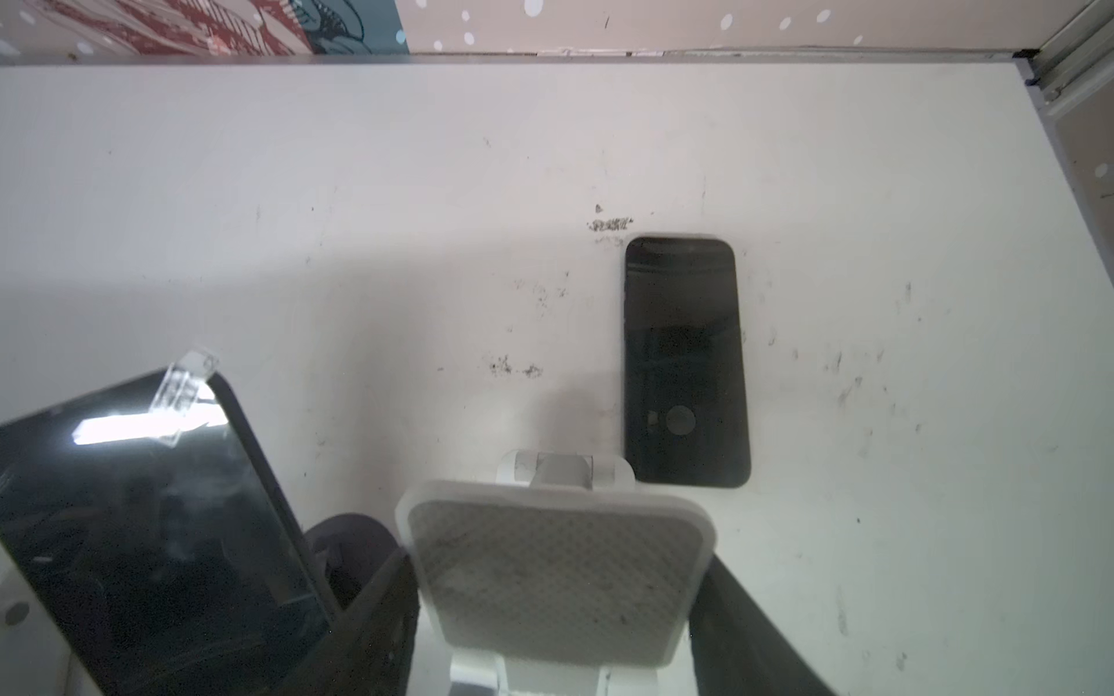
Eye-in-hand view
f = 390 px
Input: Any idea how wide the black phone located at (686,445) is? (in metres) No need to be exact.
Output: 0.07
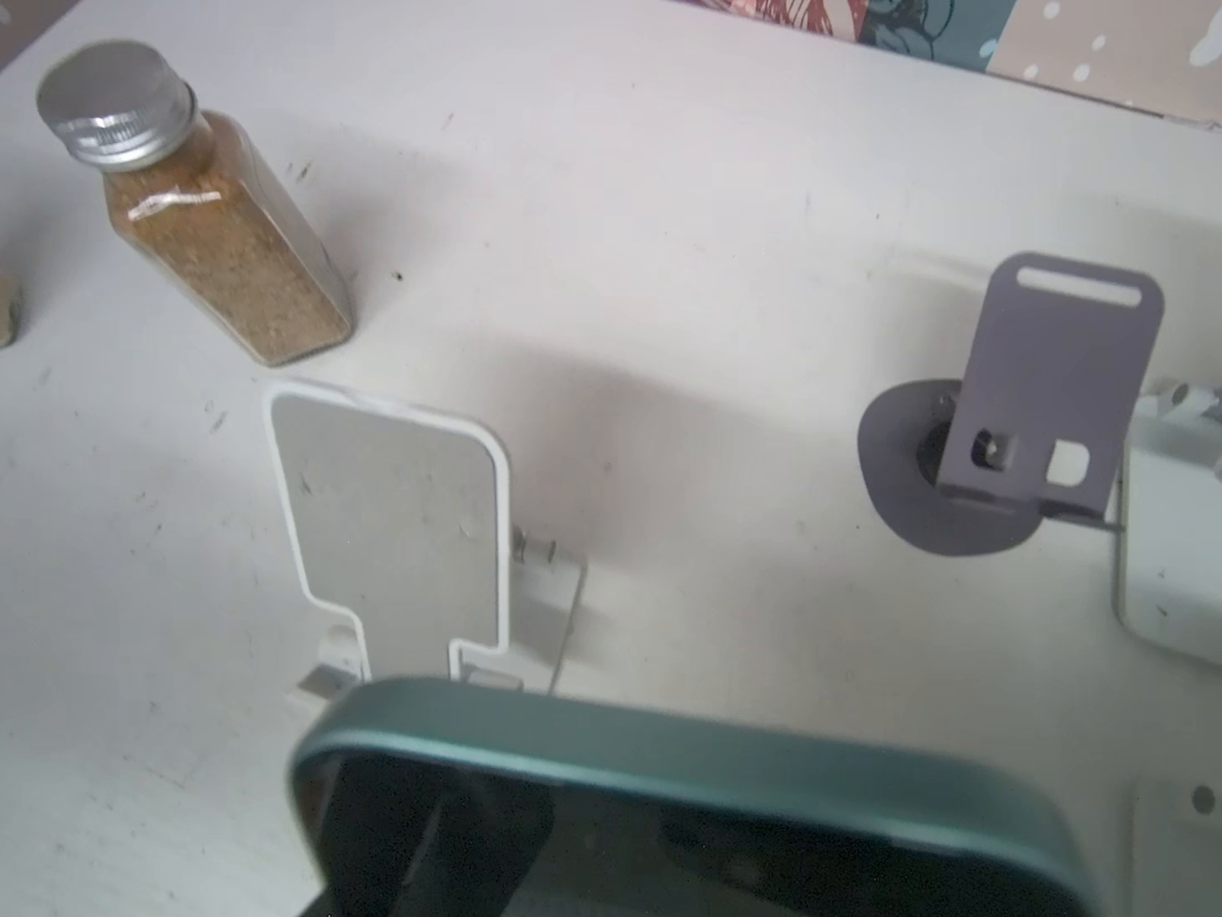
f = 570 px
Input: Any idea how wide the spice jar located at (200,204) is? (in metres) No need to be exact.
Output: 0.06
